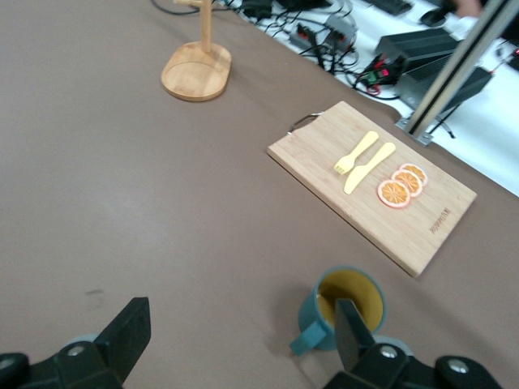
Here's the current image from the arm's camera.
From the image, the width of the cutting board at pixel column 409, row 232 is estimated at 32.3 centimeters.
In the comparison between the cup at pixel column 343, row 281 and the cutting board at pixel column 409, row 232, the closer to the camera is the cup.
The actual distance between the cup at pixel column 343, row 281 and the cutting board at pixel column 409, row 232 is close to 19.3 centimeters.
